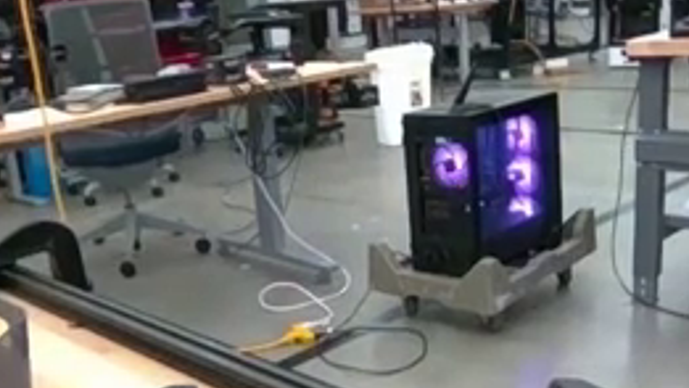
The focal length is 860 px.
Relative to the camera, the point at (465, 384) sits at a depth of 2.11 meters.
Comparing the point at (355, 30) and the point at (146, 341), the more distant object is the point at (355, 30).
The nearer to the camera, of the point at (17, 180) and the point at (447, 128), is the point at (447, 128).
The distance from the camera to the point at (502, 175) is 2.54 meters.
